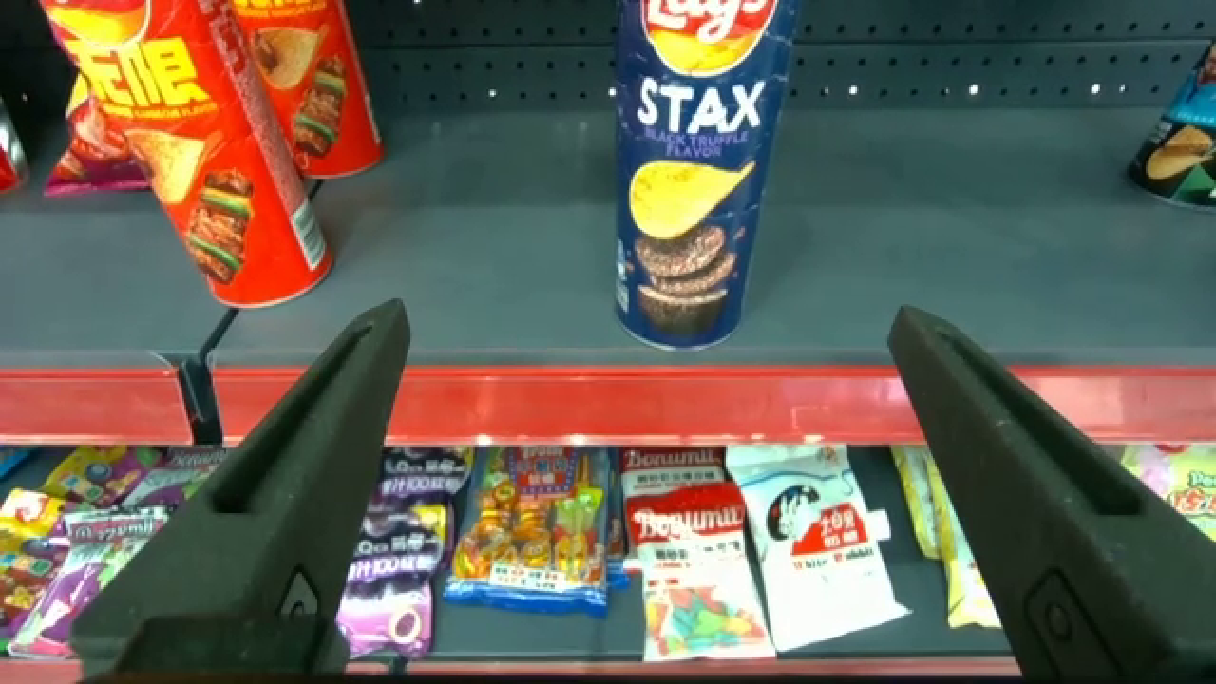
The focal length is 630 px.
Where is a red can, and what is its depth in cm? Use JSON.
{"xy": [158, 50], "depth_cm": 25.0}
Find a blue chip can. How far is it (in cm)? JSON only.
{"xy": [1171, 170], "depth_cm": 39.6}
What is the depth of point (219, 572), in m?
0.07
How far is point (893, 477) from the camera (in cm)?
71.5
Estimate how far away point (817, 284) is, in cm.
34.1
